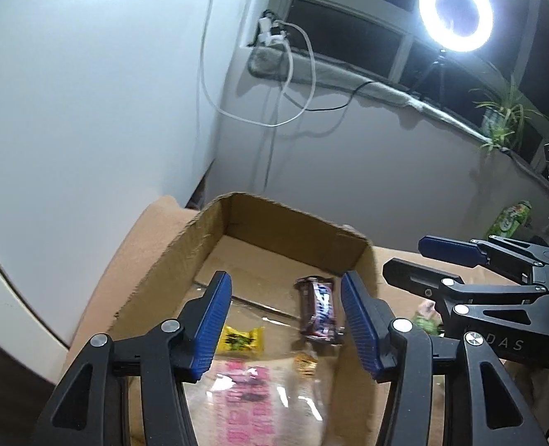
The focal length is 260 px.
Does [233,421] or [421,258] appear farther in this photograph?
[421,258]

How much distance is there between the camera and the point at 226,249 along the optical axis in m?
0.277

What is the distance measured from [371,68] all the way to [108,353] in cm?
151.3

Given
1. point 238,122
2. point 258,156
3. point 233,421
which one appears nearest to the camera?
point 233,421

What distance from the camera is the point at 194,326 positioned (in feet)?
0.264

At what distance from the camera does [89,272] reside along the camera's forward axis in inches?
7.72

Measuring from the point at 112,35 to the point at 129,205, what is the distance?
191mm

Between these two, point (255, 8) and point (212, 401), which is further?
point (255, 8)

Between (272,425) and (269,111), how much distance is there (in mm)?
641

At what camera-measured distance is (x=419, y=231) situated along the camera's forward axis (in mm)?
817

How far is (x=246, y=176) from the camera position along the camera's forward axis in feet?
2.417

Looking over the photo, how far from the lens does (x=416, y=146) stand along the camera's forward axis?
63.1 centimetres

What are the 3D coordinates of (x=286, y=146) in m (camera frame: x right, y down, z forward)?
(0.032, -0.207, 0.671)

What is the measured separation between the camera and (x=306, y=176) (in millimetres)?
722

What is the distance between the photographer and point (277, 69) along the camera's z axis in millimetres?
534

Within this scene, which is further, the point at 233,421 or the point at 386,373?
the point at 233,421

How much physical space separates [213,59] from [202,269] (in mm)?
385

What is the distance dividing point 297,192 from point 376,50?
39.88 inches

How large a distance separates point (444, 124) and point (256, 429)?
794 millimetres

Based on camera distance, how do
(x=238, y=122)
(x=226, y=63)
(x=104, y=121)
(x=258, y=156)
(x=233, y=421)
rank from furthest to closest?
1. (x=258, y=156)
2. (x=238, y=122)
3. (x=226, y=63)
4. (x=104, y=121)
5. (x=233, y=421)

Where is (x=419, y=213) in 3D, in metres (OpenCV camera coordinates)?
(0.493, -0.029, 0.768)

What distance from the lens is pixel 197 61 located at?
33.0 centimetres

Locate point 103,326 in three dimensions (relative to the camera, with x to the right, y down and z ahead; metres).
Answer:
(-0.156, 0.096, 0.180)
